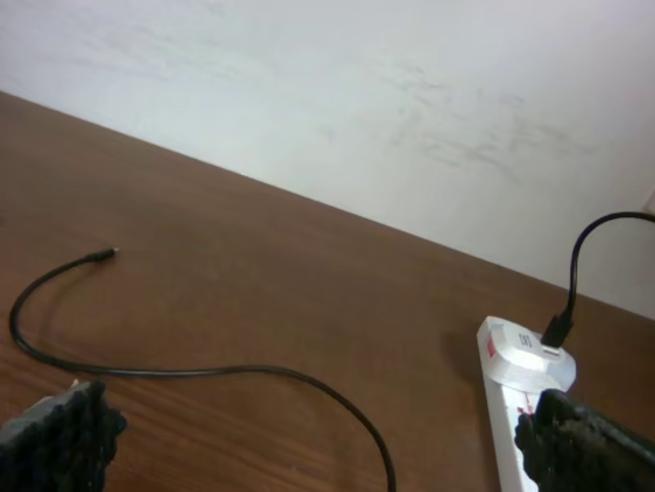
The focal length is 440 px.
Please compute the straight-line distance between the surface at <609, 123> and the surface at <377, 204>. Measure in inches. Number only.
11.8
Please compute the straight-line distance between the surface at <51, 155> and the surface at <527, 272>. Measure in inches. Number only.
25.5
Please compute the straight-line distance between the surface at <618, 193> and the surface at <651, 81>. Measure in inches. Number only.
5.3
